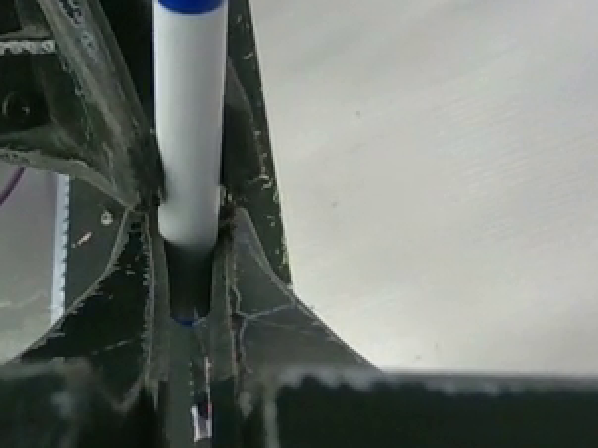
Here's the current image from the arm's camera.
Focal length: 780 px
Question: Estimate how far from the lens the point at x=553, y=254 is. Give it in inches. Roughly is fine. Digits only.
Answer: 15

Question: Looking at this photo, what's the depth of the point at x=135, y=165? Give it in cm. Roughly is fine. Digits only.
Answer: 11

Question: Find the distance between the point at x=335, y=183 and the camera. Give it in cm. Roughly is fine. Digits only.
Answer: 44

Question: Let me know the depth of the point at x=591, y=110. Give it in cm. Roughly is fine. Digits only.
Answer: 39

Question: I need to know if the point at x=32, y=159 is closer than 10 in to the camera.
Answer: yep

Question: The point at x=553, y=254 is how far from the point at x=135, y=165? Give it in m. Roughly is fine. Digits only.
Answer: 0.30

